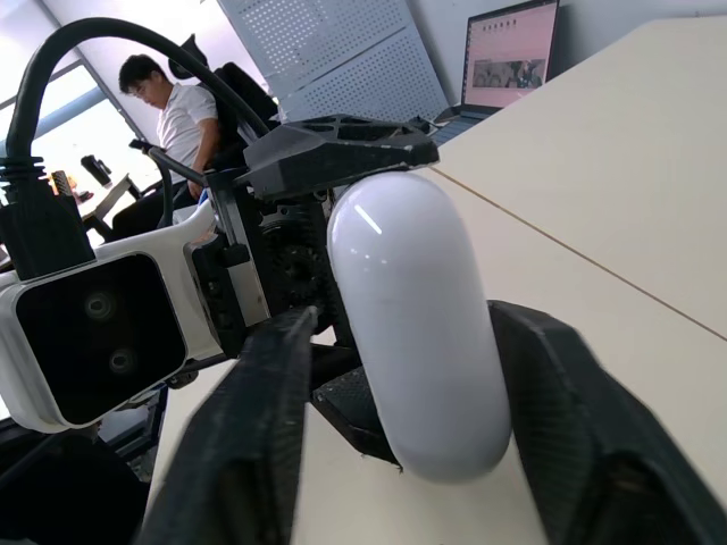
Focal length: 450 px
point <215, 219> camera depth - 6 in.
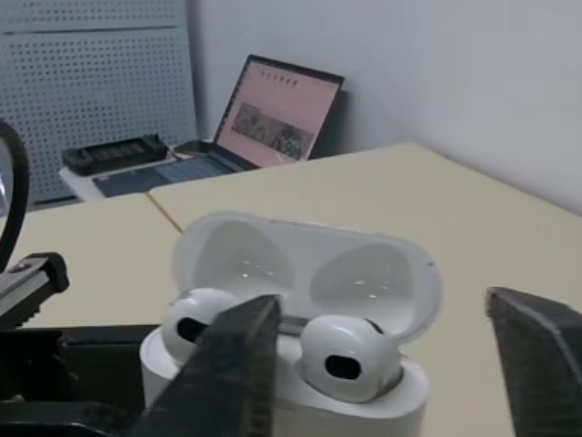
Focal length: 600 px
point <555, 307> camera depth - 3 in.
